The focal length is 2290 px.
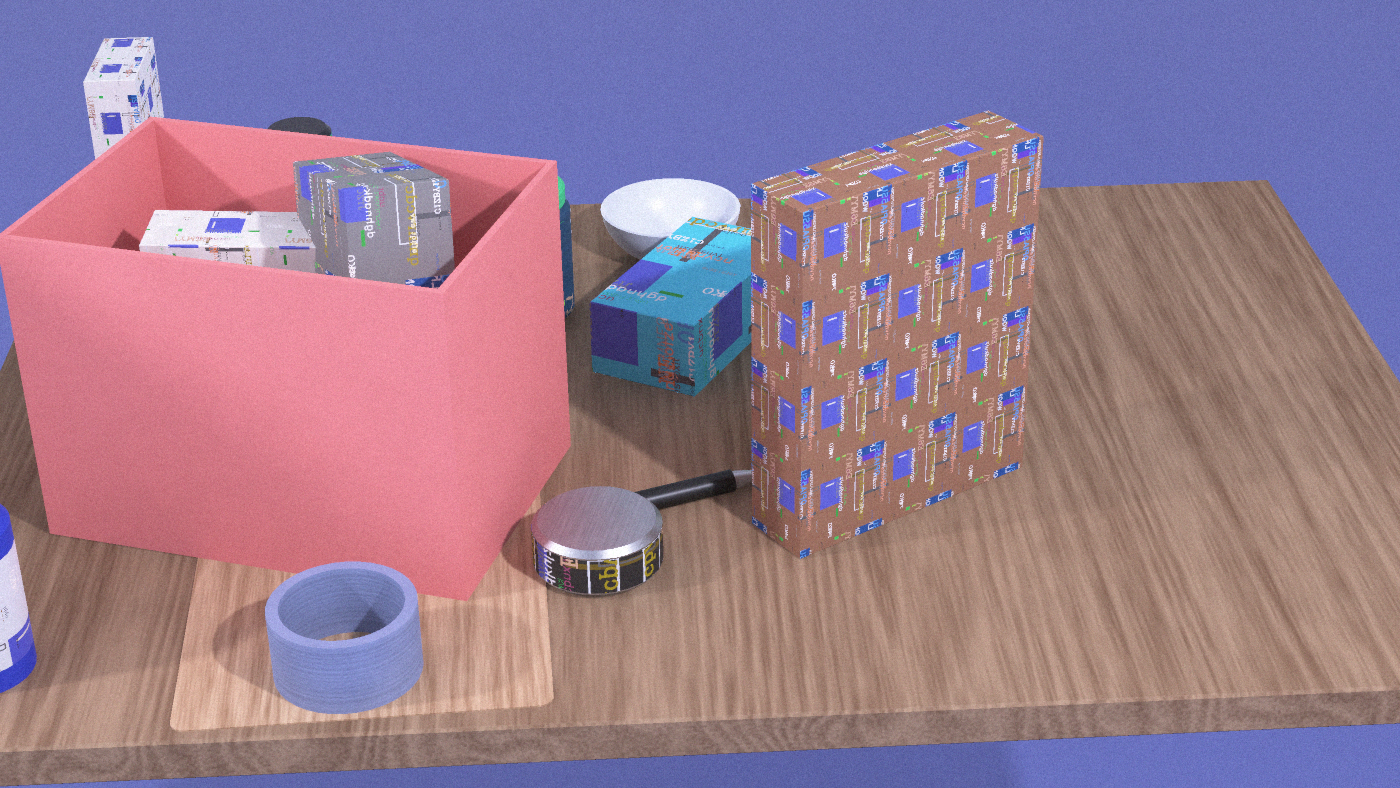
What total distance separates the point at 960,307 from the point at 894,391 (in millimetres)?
70

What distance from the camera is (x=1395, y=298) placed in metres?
3.722

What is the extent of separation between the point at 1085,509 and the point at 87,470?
664mm

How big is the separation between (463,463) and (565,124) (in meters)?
3.037

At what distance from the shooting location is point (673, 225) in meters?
1.921

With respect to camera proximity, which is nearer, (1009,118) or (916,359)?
(916,359)

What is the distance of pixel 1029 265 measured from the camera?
1.510 meters

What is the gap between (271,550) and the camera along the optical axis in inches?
58.43

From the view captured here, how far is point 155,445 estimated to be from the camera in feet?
4.820

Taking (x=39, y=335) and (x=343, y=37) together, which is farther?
(x=343, y=37)

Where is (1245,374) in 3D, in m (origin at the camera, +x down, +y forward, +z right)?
(-0.015, 1.702, 0.406)

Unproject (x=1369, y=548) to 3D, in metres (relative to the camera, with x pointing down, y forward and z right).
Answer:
(0.101, 1.497, 0.439)

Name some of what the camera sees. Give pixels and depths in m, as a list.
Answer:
- box (677, 310): 1.675 m

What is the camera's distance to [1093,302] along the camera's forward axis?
1806mm

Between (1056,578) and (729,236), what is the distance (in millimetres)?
444

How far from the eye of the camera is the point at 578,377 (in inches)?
67.40

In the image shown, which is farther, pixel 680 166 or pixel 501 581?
pixel 680 166

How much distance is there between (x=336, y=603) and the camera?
141.7 cm
